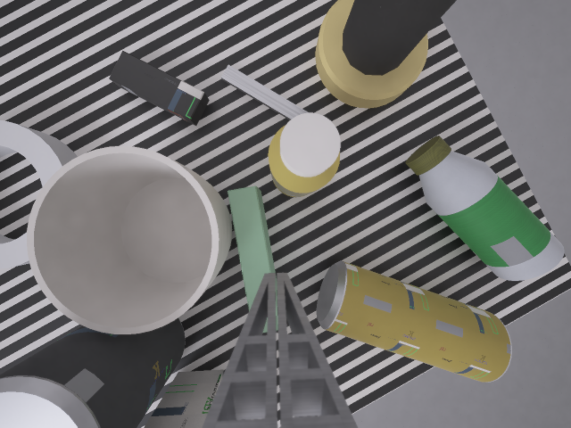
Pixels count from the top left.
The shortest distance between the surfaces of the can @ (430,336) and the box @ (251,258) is 2.8 cm.
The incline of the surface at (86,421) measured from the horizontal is 45 degrees.
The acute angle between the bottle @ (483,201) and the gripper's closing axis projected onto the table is 47 degrees.
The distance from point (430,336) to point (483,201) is 10.2 cm.
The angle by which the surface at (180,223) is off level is 0 degrees.
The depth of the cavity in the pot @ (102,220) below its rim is 7.2 cm.
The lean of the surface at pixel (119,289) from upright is 4 degrees.
